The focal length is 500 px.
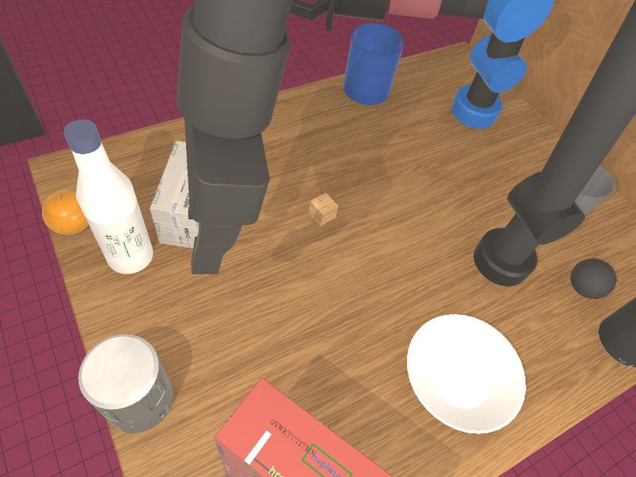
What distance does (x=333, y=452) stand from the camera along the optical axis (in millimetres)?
375

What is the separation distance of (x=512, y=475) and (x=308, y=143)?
1110 millimetres

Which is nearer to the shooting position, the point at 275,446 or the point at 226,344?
the point at 275,446

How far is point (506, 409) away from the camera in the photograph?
1.940 ft

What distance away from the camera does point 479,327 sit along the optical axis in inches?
25.36

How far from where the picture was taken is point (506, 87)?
814 millimetres

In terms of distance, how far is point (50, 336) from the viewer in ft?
4.676

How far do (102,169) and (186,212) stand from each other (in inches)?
5.07

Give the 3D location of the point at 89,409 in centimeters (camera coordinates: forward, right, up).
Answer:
(132.9, -61.3, -46.0)

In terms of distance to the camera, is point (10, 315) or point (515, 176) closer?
point (515, 176)

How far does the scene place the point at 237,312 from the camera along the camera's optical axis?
2.103 feet

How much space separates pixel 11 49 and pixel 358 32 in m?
1.865

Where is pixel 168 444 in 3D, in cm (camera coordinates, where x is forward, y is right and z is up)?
(54.7, -16.5, -22.7)

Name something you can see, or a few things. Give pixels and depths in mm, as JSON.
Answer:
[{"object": "can", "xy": [126, 383], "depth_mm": 471}, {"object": "plate", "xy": [466, 374], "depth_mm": 624}, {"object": "cube", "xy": [323, 209], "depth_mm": 710}, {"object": "ball", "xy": [593, 278], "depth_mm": 670}]

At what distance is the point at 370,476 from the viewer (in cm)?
36.9

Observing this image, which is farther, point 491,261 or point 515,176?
point 515,176

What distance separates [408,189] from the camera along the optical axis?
0.786 m

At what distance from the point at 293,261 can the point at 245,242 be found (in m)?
0.074
